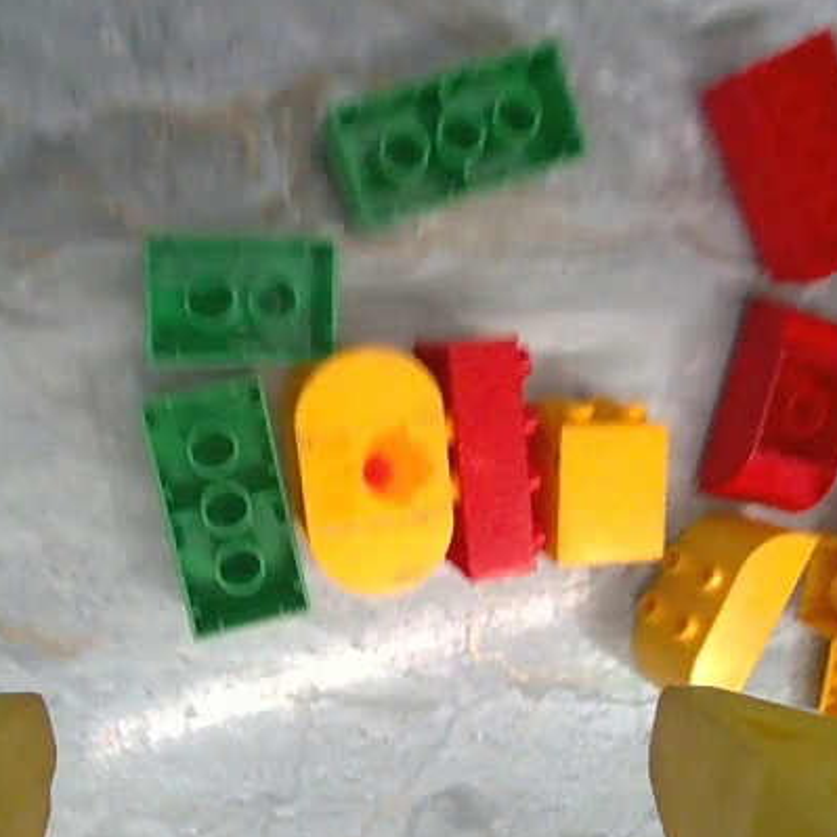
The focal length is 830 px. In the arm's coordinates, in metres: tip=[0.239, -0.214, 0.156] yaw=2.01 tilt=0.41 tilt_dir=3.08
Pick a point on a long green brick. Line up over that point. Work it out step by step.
Long green brick: pixel (223, 506)
Spot straight below the gripper: (251, 520)
Gap right in the image ≈ -0.007 m
Gap up in the image ≈ 0.003 m
Image right, in the arm's axes = (cos(yaw), sin(yaw)) = (cos(2.01), sin(2.01)) = (-0.425, 0.905)
Image up, in the arm's axes = (-sin(yaw), cos(yaw)) = (-0.905, -0.425)
Move = gap right × image right + gap up × image up = -0.007 × (-0.425, 0.905) + 0.003 × (-0.905, -0.425) = (0.000, -0.008) m
Target = tip + move = (0.239, -0.214) + (0.000, -0.008) = (0.239, -0.222) m
Distance to move = √(0.000² + (-0.008)²) = 0.008 m
Lined up to begin with (within 0.02 m)? 0.008 < 0.02, so yes
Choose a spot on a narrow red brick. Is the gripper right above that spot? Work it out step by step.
Narrow red brick: pixel (491, 454)
Spot straight below the gripper: (251, 520)
Gap right in the image ≈ 0.061 m
Gap up in the image ≈ 0.018 m
Image right, in the arm's axes = (cos(yaw), sin(yaw)) = (cos(2.01), sin(2.01)) = (-0.425, 0.905)
Image up, in the arm's axes = (-sin(yaw), cos(yaw)) = (-0.905, -0.425)
Move = gap right × image right + gap up × image up = 0.061 × (-0.425, 0.905) + 0.018 × (-0.905, -0.425) = (-0.042, 0.048) m
Target = tip + move = (0.239, -0.214) + (-0.042, 0.048) = (0.197, -0.166) m
Distance to move = √((-0.042)² + 0.048²) = 0.064 m
Lined up (within 0.02 m)? 0.064 ≥ 0.02, so no
